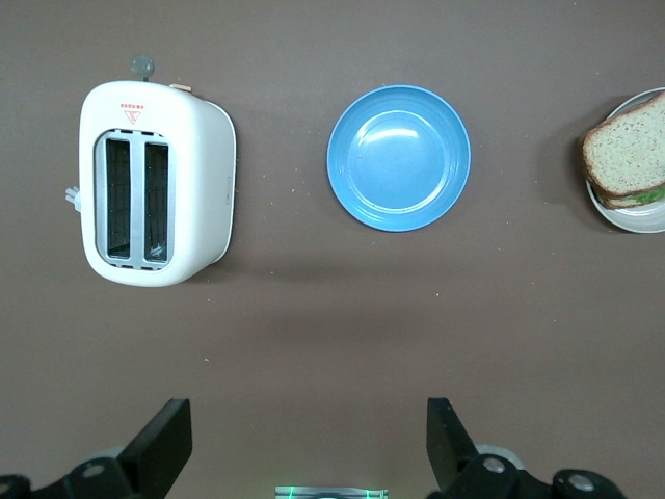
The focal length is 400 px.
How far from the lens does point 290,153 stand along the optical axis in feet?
1.891

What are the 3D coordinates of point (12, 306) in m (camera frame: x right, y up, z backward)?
(-0.507, -0.082, -0.626)

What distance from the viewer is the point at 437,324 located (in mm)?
629

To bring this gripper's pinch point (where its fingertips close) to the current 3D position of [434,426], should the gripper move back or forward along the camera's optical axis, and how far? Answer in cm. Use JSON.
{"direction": "back", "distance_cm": 2.7}

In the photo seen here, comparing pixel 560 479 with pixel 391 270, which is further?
pixel 391 270

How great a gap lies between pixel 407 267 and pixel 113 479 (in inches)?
21.21

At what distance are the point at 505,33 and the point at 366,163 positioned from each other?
0.840ft

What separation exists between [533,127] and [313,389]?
20.39 inches

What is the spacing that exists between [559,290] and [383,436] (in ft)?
1.202

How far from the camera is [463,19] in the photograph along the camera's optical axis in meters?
0.539

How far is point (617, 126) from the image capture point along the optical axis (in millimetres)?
523

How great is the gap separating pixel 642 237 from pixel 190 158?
2.116 ft

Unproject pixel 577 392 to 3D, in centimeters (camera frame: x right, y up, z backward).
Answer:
(39.4, -22.6, -65.2)

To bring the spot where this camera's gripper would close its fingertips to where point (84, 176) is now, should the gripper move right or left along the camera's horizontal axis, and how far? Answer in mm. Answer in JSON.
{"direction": "left", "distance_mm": 257}

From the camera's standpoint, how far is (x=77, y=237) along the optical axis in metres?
0.603

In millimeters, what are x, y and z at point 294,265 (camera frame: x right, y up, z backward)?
(-63, -17, -610)

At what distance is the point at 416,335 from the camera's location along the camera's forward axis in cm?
63.3

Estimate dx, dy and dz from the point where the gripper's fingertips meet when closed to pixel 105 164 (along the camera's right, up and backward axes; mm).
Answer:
(-235, 157, -260)

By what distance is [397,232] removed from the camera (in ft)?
1.948

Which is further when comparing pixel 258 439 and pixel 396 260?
pixel 258 439

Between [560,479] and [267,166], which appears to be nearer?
[560,479]

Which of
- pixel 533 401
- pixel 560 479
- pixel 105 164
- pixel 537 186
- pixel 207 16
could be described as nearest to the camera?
pixel 560 479

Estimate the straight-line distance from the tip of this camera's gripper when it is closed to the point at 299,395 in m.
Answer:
0.521

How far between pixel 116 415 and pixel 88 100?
1.667ft

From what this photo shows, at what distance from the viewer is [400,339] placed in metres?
0.634

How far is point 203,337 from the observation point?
635mm

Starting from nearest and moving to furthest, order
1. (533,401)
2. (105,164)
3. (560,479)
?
(560,479), (105,164), (533,401)
